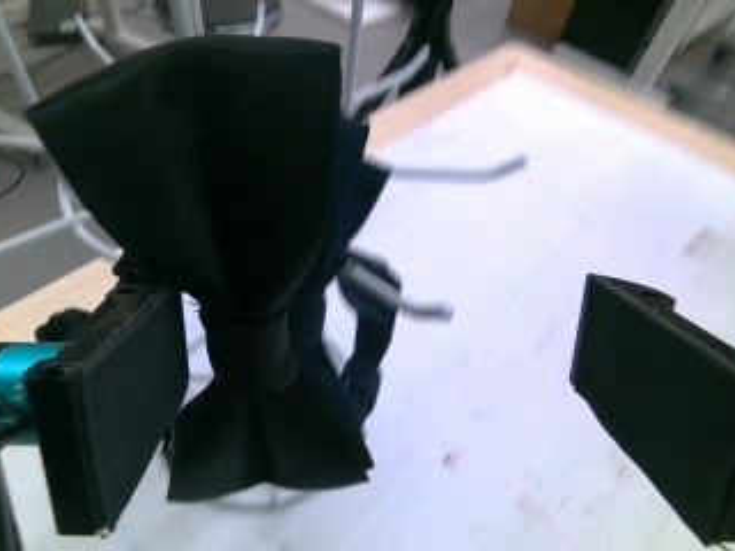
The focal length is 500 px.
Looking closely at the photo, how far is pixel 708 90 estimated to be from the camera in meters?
2.084

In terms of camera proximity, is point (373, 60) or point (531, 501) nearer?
point (531, 501)

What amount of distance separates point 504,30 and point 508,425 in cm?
229.7

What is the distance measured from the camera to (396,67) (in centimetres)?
148.4

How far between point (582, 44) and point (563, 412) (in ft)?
6.937

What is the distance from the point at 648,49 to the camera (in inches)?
74.24

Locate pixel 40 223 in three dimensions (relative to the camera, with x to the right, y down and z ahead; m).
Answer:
(-0.853, -0.135, 1.232)

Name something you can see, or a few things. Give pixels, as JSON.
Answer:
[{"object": "white wire rack", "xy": [442, 173]}, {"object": "black bow tie", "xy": [240, 265]}]

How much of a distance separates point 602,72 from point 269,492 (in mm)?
2205

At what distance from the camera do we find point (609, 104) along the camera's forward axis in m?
0.664

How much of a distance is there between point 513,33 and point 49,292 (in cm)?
232.9

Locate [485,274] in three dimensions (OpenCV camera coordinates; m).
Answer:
(0.100, -0.001, 0.434)

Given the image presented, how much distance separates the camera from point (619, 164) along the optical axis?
564mm

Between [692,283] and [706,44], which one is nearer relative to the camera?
[692,283]

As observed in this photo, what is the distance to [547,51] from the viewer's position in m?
2.170

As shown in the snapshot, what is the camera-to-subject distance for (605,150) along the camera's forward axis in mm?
579

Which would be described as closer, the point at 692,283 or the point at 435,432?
the point at 435,432

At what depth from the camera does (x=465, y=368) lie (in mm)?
372
